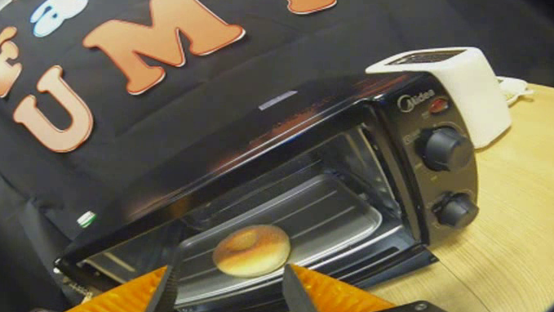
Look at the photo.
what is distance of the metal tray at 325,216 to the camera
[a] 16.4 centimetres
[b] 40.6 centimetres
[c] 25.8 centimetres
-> c
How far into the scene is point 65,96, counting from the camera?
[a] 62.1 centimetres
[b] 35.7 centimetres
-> a
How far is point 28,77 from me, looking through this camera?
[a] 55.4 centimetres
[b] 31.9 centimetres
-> a
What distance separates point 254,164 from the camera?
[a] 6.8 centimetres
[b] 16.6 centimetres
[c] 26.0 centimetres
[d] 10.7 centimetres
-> b
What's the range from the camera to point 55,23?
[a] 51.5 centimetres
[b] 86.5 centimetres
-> a
